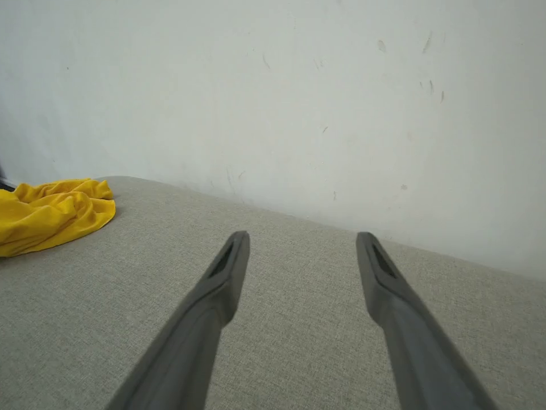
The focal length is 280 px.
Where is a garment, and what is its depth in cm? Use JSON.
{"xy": [20, 218], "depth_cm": 33.3}
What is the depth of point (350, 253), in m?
0.381
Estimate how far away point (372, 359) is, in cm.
23.6
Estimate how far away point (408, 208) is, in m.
0.501
